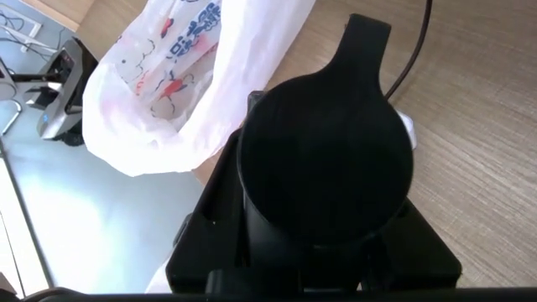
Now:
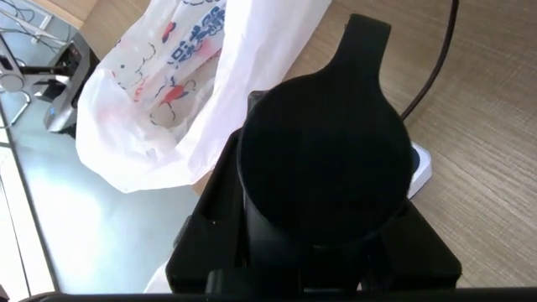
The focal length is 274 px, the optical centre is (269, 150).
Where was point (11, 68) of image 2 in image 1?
[2, 76]
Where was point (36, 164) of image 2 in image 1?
[29, 172]
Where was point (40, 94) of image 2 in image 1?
[32, 102]
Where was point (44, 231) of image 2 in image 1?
[41, 240]
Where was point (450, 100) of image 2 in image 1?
[431, 77]
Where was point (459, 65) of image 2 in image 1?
[437, 46]
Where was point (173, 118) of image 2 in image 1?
[173, 111]
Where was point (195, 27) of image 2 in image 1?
[192, 22]
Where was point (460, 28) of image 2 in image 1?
[436, 12]
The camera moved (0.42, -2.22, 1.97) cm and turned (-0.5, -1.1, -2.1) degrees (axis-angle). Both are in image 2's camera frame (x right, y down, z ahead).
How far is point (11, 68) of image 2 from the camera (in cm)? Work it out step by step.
In image 1: (2, 76)
Lens distortion: small
Corrected for the turn = (2, 76) rotated by (0.5, 1.1, 2.1) degrees = (14, 65)
Disparity in x = 14 - 11 = 3 px, too small to triangulate
Depth ≈ 152.6 cm
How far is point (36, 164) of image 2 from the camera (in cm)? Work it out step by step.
In image 1: (29, 172)
Lens distortion: small
Corrected for the turn = (29, 172) rotated by (0.5, 1.1, 2.1) degrees = (38, 161)
Disparity in y = 161 - 164 = -3 px, too small to triangulate
Depth ≈ 222.2 cm
